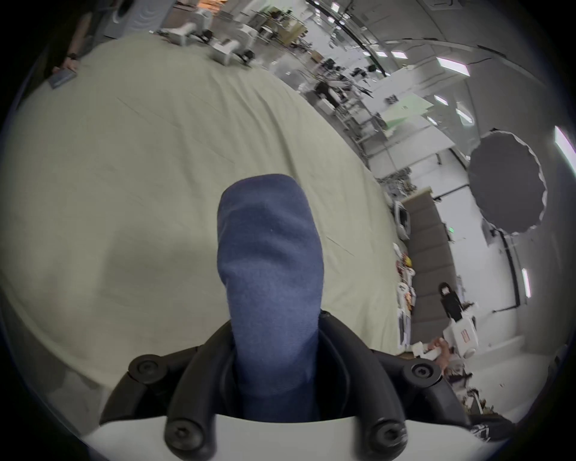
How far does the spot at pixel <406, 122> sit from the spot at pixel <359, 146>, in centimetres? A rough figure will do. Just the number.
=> 136
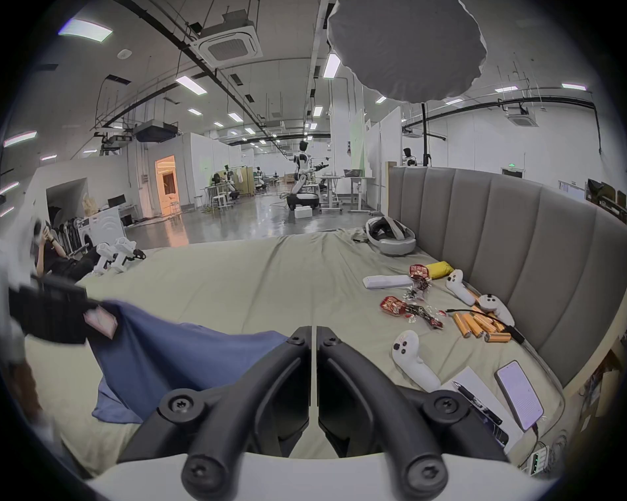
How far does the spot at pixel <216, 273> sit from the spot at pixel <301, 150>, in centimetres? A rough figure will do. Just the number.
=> 388
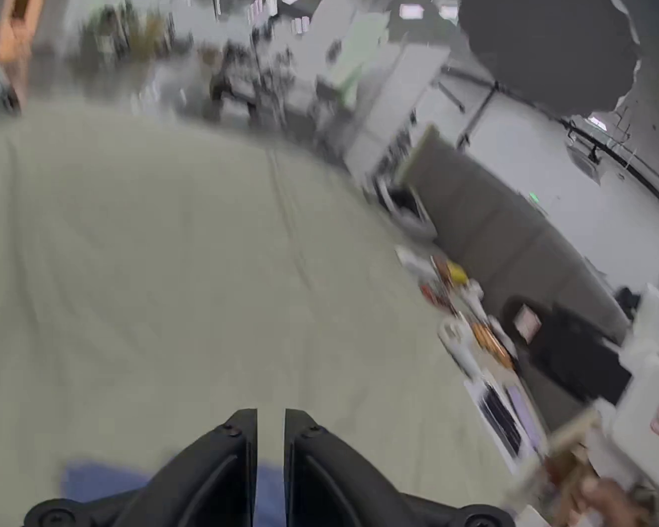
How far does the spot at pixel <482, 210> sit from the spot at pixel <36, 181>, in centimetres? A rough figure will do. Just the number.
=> 117
